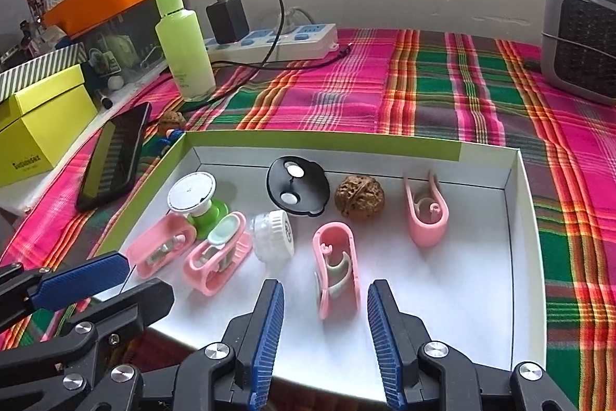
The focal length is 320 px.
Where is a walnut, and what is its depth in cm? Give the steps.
Location: (360, 197)
Edge pixels: (334, 196), (384, 200)
Size in pixels = √((384 - 334)² + (200 - 196)²) = 50 px
Physical size ≈ 2.9 cm
Distance from the camera = focal length × physical size / size in pixels = 320 × 2.9 / 50 = 18.6 cm
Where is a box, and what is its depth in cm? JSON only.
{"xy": [476, 288], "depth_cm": 15.1}
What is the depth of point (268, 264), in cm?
18.3
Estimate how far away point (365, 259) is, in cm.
17.5
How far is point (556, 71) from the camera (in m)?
0.25
